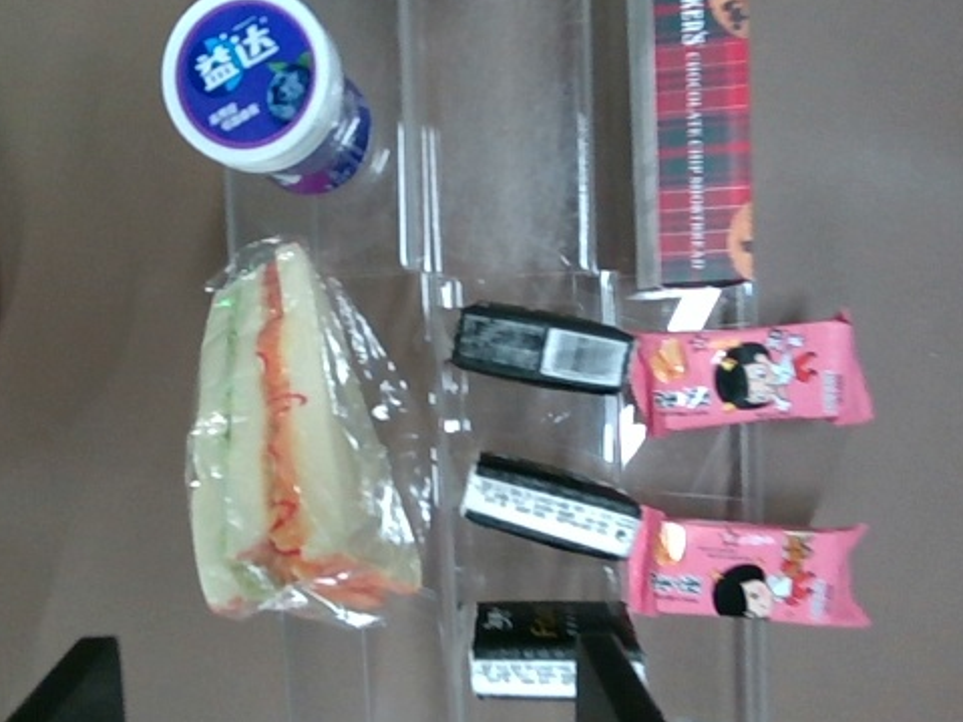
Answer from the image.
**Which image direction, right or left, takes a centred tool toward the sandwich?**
left

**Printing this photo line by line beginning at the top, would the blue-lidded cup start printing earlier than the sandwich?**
yes

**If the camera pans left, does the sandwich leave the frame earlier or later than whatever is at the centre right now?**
later

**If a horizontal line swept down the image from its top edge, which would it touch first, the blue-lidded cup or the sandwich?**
the blue-lidded cup

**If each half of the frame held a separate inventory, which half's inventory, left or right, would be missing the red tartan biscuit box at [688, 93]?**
left

